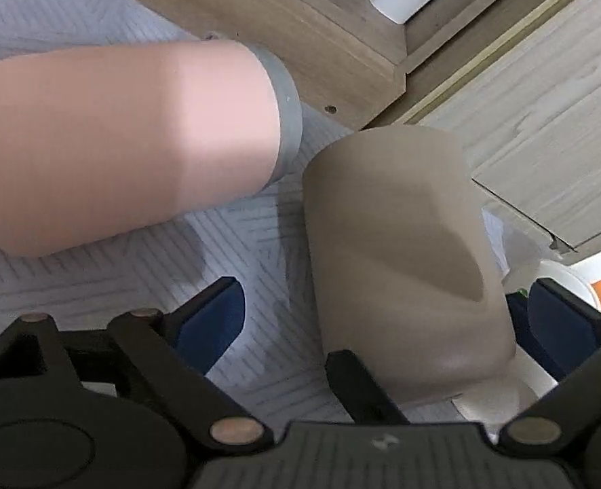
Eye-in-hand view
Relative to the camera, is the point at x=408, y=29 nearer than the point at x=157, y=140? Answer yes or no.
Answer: No
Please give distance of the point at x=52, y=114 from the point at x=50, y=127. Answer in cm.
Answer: 0.4
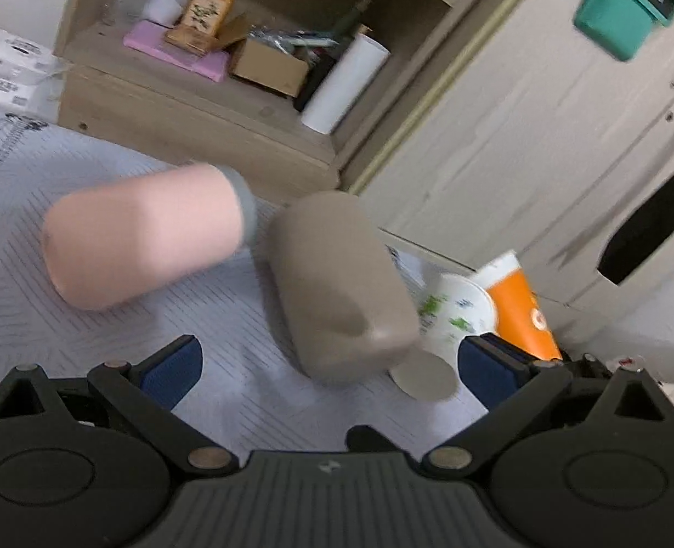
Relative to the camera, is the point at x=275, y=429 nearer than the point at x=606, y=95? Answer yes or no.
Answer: Yes
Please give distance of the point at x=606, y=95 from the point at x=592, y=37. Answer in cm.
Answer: 11.6
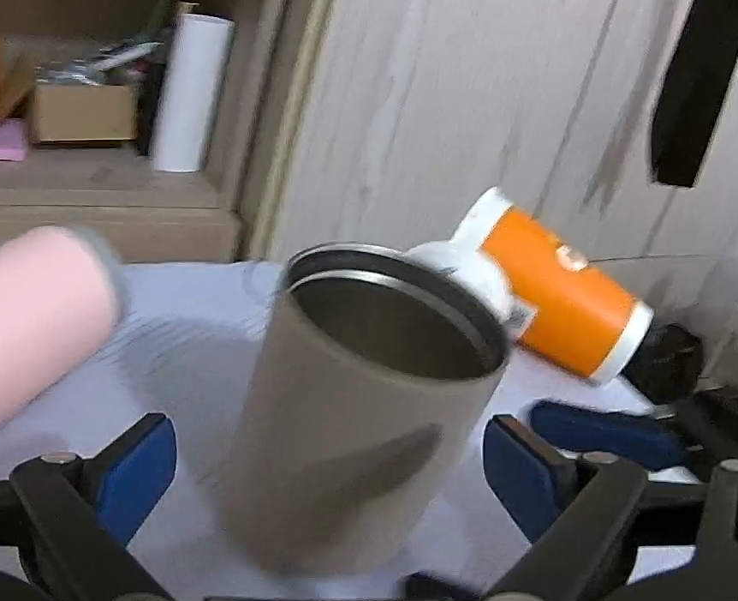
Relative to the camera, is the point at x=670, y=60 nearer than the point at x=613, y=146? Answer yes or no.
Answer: Yes
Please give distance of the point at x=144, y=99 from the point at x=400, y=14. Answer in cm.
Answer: 31.7
